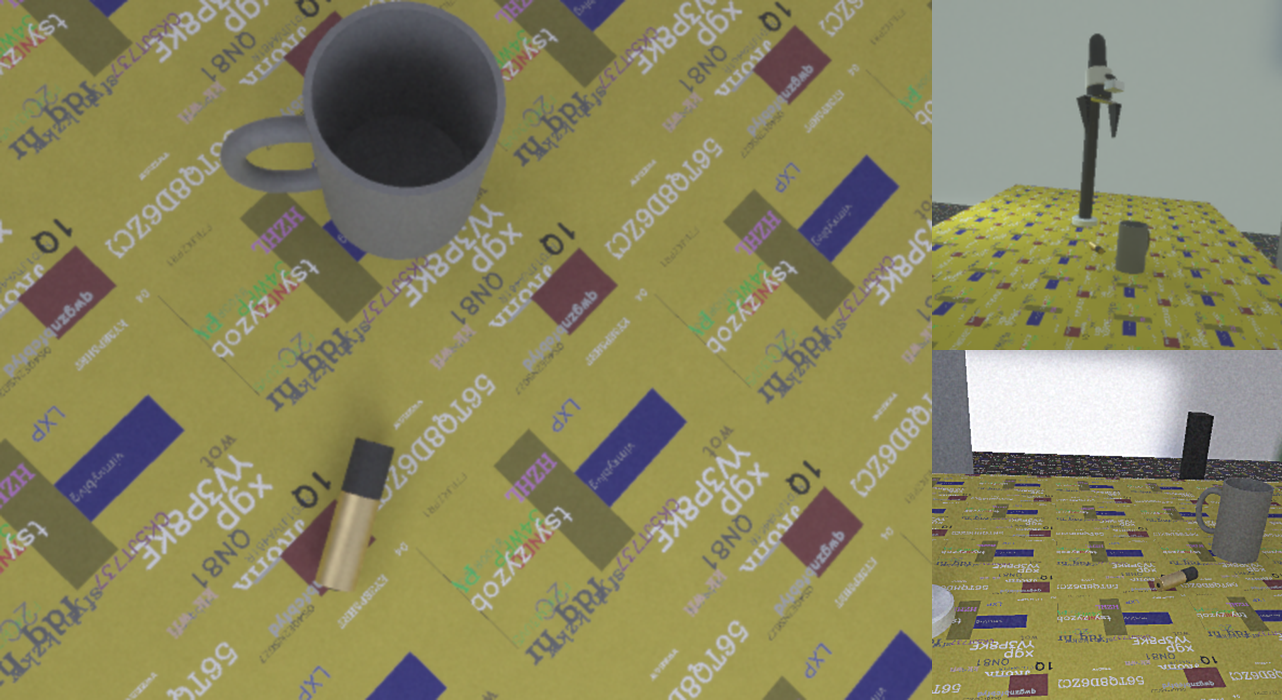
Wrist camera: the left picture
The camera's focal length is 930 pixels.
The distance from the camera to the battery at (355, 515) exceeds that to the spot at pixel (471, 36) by 7 cm.
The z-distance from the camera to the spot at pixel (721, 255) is 45 cm.
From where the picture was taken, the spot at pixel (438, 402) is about 43 cm away.
